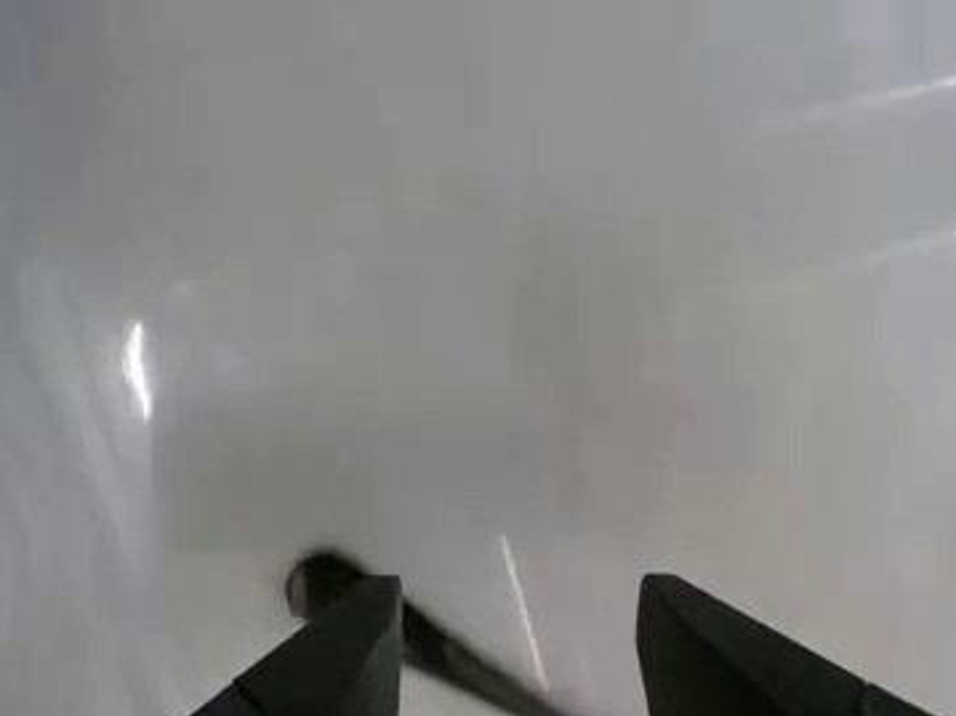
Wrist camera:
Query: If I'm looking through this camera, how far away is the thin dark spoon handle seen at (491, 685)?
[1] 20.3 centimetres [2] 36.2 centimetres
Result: 1
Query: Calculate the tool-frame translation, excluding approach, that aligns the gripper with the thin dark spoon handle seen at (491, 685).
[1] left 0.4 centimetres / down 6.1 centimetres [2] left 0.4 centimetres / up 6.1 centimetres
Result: 1
